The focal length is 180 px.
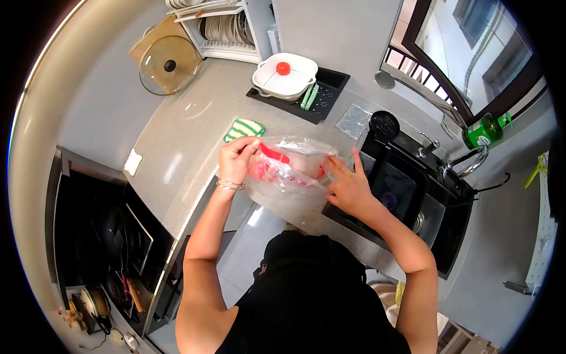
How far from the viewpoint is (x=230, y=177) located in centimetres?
33.4

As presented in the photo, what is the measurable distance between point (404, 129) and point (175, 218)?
0.993 m

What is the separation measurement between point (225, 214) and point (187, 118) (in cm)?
60.3

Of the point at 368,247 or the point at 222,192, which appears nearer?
the point at 222,192

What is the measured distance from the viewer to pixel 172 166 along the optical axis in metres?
0.686

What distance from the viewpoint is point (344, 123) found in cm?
64.3

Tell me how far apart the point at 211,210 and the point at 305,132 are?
453 millimetres

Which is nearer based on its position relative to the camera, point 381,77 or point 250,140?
point 250,140

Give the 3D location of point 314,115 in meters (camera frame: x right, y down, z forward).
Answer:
(0.112, -0.236, 0.664)

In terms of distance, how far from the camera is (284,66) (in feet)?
2.172

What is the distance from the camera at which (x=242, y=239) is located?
4.553 feet

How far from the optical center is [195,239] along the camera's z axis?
1.094 feet

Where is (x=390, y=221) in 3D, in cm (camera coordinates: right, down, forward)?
(20.6, 8.6, 30.4)

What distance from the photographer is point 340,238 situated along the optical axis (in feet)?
1.843

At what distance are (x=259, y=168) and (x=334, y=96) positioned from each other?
48.1cm

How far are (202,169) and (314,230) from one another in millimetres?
488

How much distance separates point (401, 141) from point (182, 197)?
91.1 centimetres

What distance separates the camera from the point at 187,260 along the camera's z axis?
31.8 cm

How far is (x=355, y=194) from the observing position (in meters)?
0.349

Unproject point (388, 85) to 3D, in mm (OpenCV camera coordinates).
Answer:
(390, -343, 540)

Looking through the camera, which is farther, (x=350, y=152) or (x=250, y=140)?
(x=350, y=152)
